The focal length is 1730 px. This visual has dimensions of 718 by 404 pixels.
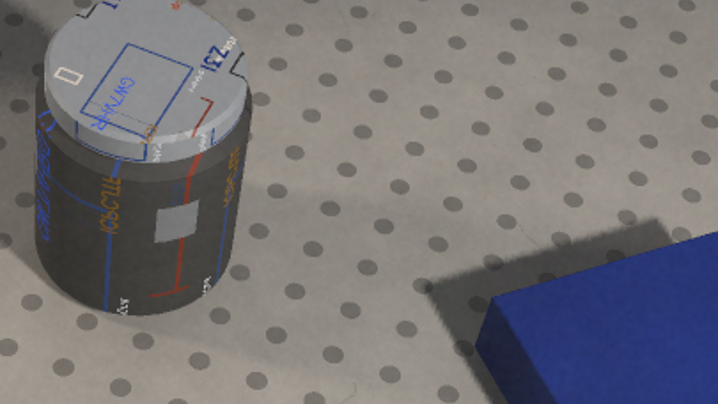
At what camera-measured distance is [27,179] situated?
77.6 cm

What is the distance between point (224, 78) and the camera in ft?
2.217

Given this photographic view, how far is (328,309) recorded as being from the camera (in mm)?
754

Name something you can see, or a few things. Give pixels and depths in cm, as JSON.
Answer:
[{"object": "jar", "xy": [140, 155], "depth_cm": 65.6}, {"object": "box", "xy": [655, 371], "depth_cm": 71.2}]

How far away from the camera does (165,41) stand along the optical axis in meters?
0.684

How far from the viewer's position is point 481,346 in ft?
2.446
